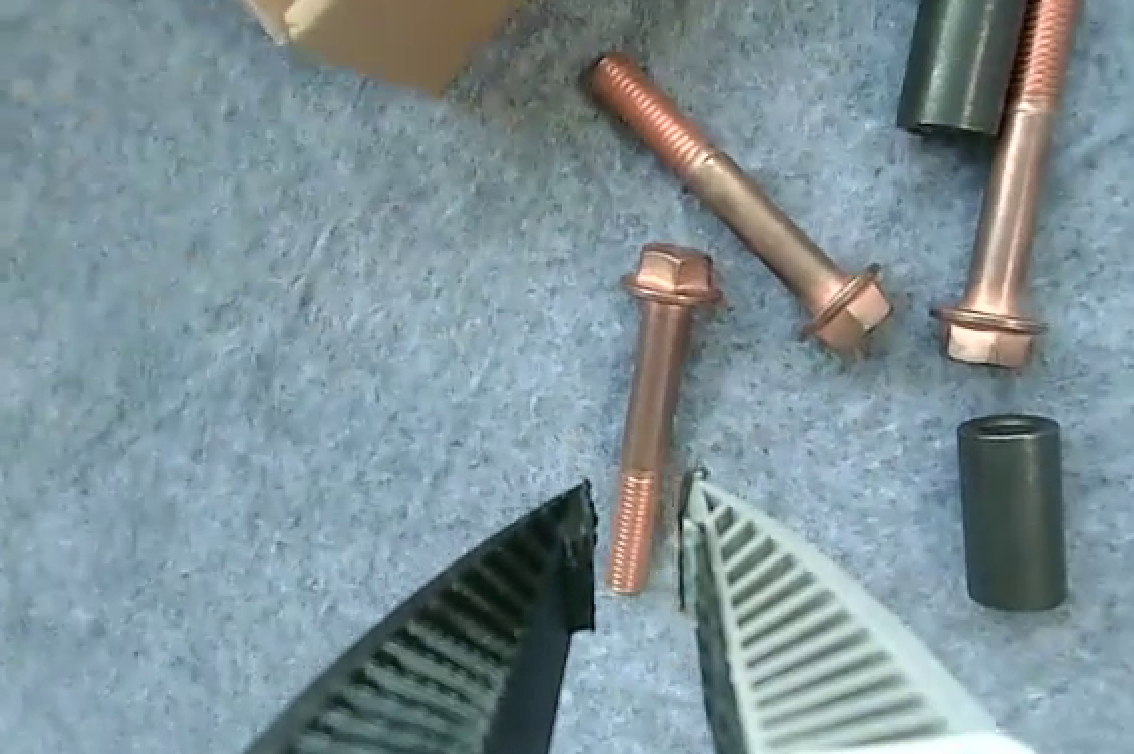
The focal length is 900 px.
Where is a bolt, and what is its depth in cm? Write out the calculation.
Pixel: (653, 402)
Edge pixels: (656, 548), (676, 246)
Apparent span = sqrt((676 - 656)^2 + (548 - 246)^2) = 303 px
Real span: about 6.5 cm
Depth = focal length * real span / apparent span = 900 * 6.5 / 303 = 19.3 cm
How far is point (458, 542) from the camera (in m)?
0.207
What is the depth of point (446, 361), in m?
0.201
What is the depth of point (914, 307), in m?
0.177
